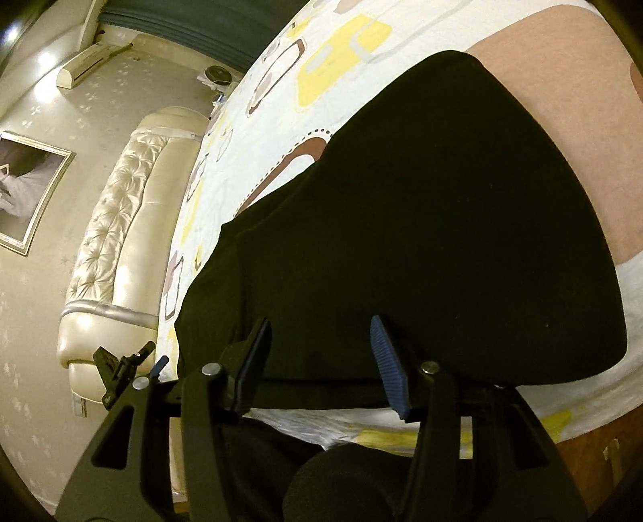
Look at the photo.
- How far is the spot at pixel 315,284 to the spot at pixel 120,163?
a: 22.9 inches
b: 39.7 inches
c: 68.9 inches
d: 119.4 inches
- c
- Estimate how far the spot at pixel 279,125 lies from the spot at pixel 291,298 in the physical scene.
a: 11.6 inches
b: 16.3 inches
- a
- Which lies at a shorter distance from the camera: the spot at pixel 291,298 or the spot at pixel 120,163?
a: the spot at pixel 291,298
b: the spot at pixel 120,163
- a
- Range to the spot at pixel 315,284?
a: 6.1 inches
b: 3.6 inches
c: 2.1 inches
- a
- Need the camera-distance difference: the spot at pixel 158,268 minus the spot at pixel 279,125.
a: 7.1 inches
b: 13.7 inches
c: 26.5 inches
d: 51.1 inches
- c
